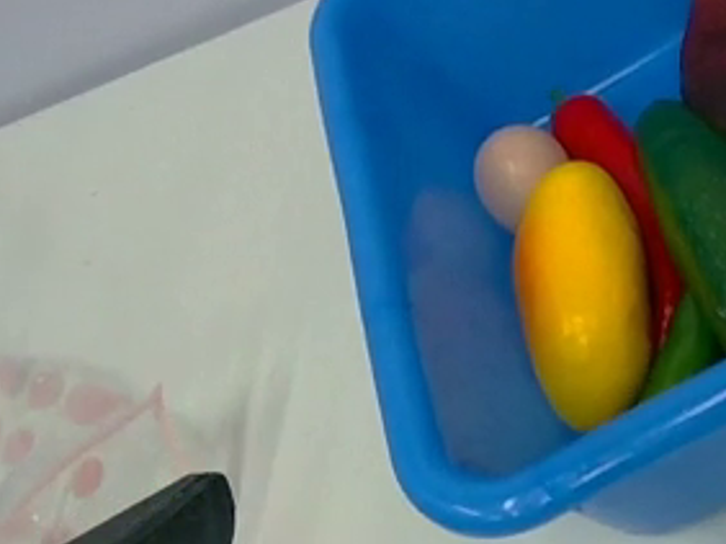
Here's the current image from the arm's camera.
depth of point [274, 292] 60.8 centimeters
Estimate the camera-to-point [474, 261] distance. 43.5 centimeters
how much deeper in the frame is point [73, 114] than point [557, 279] 47.5 centimeters
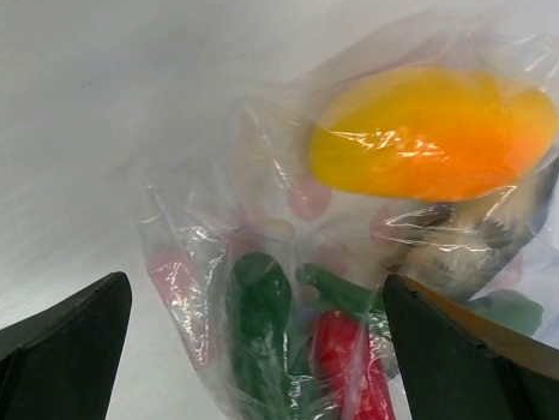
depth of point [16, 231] 17.2 centimeters
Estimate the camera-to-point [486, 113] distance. 20.1 centimeters
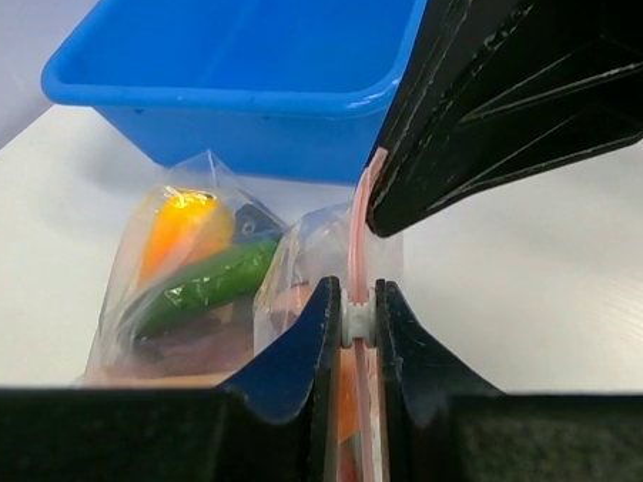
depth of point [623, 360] 33.2 centimeters
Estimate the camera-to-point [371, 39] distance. 57.3 centimeters
